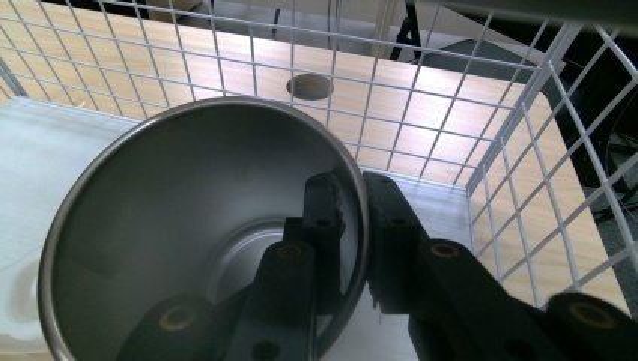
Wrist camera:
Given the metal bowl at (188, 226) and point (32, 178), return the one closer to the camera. metal bowl at (188, 226)
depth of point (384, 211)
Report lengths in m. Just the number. 0.085
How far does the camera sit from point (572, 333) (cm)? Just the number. 5.1
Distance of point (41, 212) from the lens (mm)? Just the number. 213
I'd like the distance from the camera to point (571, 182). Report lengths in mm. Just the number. 264
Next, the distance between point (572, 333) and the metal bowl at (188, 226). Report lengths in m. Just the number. 0.148
